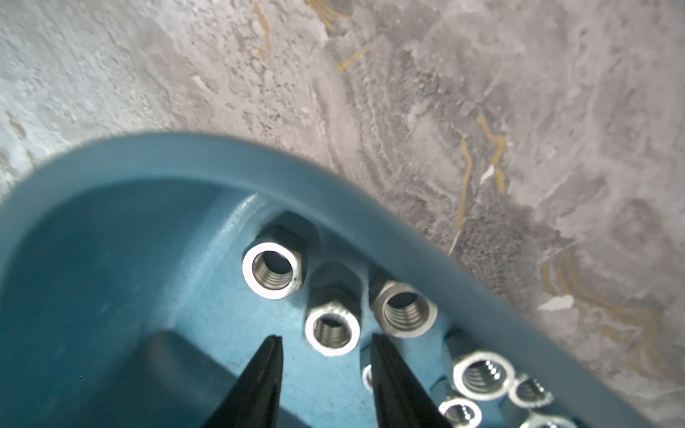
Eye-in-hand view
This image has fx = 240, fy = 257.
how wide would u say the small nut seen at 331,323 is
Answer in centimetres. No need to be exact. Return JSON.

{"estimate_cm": 2}

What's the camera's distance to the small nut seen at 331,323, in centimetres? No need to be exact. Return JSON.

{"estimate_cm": 10}

